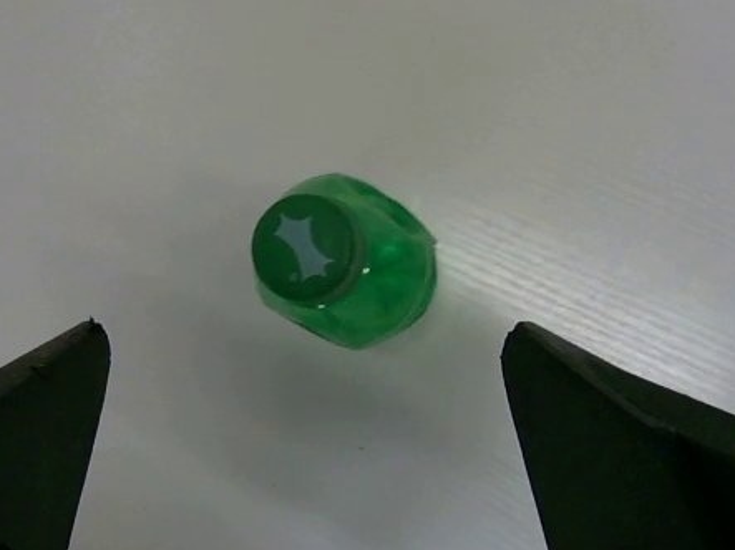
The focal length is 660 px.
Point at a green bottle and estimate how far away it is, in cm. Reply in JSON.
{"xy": [344, 259], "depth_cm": 16.9}
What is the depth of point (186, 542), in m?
0.328
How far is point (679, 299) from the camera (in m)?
0.290
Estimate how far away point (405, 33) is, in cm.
33.0
